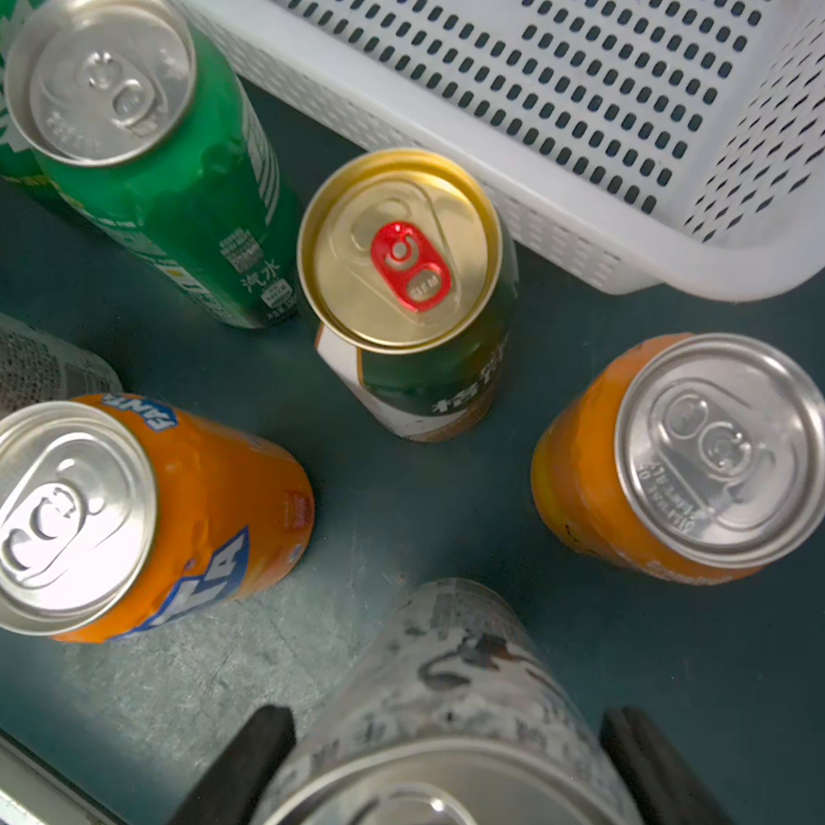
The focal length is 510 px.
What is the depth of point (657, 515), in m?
0.129
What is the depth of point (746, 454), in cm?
12.8
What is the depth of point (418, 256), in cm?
13.9
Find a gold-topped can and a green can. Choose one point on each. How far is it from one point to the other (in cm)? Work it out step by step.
Gold-topped can: at (407, 252), depth ≈ 13.9 cm
Green can: at (127, 100), depth ≈ 14.8 cm
Offset across the image ≈ 9.3 cm
Depth offset = 14.8 − 13.9 = 0.9 cm
Total distance = √(offset across the image² + depth offset²) = √(9.3² + 0.9²) = 9.3 cm
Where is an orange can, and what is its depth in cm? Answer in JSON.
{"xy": [688, 459], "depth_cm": 12.9}
